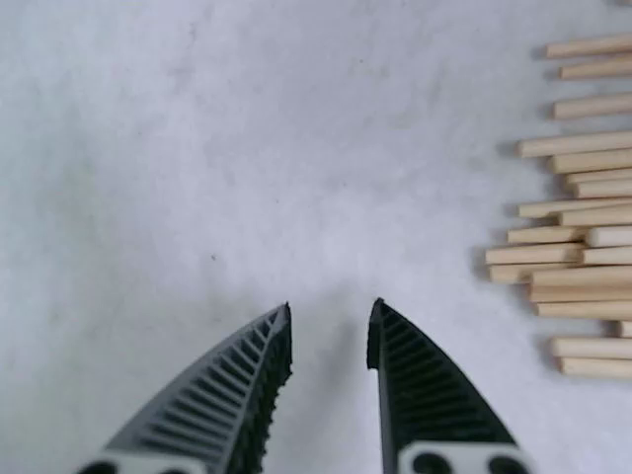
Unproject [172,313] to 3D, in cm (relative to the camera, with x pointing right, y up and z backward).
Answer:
(-4.0, -2.5, -13.6)

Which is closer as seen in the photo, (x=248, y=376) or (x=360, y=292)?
(x=248, y=376)

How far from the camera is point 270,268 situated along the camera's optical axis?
133 millimetres

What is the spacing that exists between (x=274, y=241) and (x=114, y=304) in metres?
0.053

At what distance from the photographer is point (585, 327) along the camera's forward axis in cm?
12.0

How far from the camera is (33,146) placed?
5.84 inches

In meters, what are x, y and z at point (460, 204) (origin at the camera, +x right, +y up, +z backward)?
(0.044, 0.007, -0.127)

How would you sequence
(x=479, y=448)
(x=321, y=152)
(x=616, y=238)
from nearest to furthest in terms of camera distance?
(x=479, y=448)
(x=616, y=238)
(x=321, y=152)

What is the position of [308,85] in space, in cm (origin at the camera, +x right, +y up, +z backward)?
(0.1, 4.5, -13.7)

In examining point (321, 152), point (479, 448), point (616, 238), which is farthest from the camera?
point (321, 152)

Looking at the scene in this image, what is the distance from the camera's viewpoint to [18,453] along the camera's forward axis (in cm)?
13.9

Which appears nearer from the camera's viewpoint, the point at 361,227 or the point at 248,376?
the point at 248,376

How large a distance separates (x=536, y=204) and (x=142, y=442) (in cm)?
10.8

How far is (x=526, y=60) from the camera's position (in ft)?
0.422

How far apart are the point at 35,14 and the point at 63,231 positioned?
0.077 metres

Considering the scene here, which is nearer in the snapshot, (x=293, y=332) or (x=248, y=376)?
(x=248, y=376)

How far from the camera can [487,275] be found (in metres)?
0.125

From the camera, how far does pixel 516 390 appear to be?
12.1 cm

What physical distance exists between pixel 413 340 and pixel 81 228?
0.106 m

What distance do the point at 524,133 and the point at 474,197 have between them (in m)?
0.023

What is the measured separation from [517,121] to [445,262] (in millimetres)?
45

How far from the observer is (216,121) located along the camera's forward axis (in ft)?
0.459

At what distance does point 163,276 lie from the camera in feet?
0.450
